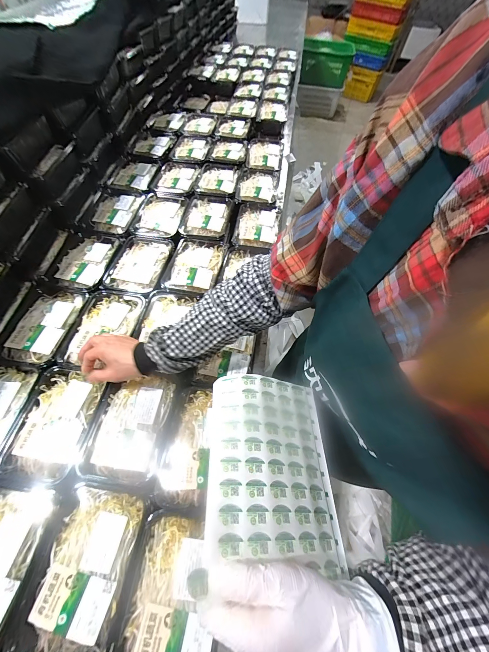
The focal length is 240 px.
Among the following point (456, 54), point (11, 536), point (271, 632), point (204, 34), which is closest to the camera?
point (456, 54)

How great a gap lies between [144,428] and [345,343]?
1.133 ft

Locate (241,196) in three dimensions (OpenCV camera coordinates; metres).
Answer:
(-0.010, -0.384, 0.721)

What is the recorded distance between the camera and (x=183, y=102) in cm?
121.2

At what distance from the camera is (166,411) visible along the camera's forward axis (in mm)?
422

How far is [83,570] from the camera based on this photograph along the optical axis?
0.318 meters

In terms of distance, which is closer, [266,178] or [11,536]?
[11,536]

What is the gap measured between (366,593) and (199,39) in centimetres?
218.1

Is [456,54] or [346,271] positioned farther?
[346,271]

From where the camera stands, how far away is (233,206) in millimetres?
708

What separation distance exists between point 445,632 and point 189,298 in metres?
0.544

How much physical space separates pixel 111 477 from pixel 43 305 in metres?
0.383

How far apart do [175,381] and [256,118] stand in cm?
114.1

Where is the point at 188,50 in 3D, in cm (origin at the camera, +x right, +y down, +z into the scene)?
(-28.9, -141.9, 124.8)

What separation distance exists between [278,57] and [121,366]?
1913 millimetres

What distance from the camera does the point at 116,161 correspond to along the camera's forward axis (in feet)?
2.642

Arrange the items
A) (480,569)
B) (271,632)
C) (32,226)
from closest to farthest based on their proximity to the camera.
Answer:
(271,632) < (480,569) < (32,226)

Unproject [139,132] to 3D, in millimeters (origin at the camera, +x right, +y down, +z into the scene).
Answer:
(-389, -720, 903)

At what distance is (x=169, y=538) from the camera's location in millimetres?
342

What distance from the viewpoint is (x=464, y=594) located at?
212 millimetres

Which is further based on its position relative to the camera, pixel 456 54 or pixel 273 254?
pixel 273 254

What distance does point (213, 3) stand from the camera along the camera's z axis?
5.347ft

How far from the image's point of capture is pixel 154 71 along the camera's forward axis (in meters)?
0.977
